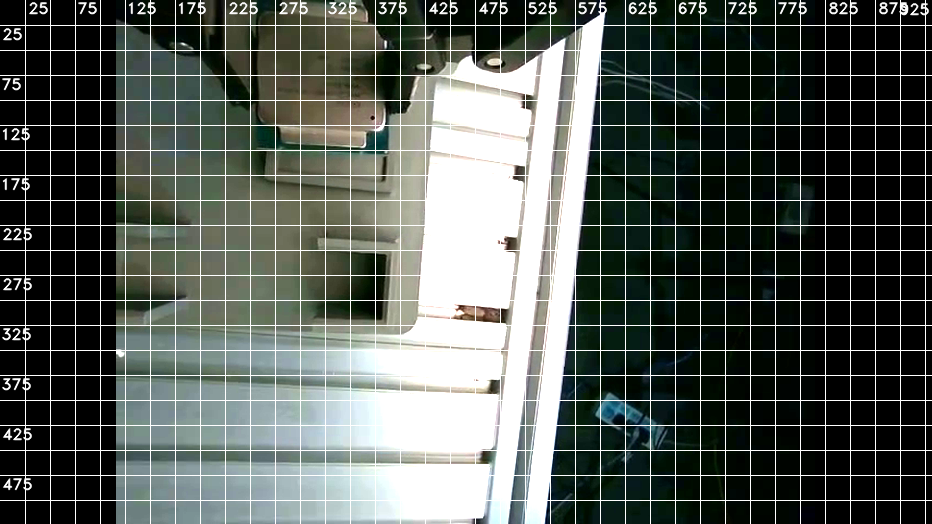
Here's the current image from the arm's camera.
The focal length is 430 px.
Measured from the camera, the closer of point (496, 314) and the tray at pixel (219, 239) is the tray at pixel (219, 239).
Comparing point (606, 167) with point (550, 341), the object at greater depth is point (606, 167).
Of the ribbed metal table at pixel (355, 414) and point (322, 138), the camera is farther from the ribbed metal table at pixel (355, 414).
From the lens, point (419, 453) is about 22.7 centimeters away.
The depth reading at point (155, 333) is 18.5 centimeters.
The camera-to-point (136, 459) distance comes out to 18.6 centimeters.
